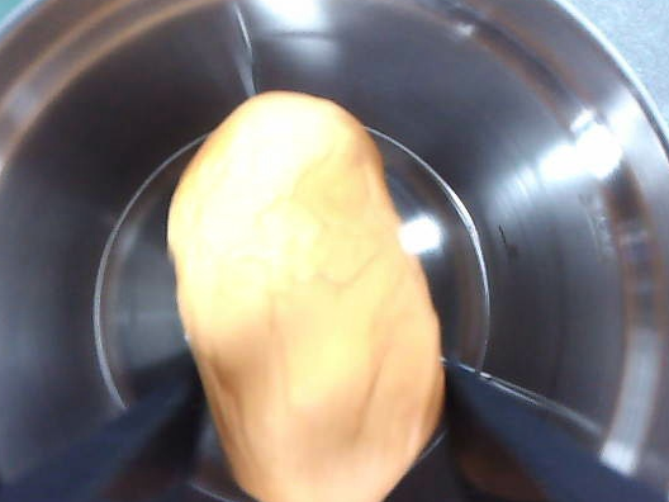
From this vantage point, how far off is the potato at column 307, row 308?
A) 9.3 cm B) 19.7 cm C) 4.4 cm
A
Estimate the distance from the camera to the point at column 322, row 166.
A) 4.8 cm B) 9.9 cm
B
What distance is the point at column 394, row 341 from the camera at?
A) 16.2 cm B) 9.7 cm
B
Which is nearer in depth, the point at column 637, row 377 or the point at column 311, row 263?
A) the point at column 311, row 263 B) the point at column 637, row 377
A
How much distance lies between the point at column 355, row 216 and the point at column 322, row 166, point to point?
A) 4.1 cm B) 1.0 cm C) 2.1 cm D) 8.1 cm
B
What depth does the camera see the point at column 279, row 175 at?
A) 25.0 cm B) 9.7 cm C) 15.6 cm D) 6.1 cm
B
From the camera, how far is the point at column 344, row 174?
A) 10.1 cm B) 19.4 cm C) 5.2 cm
A
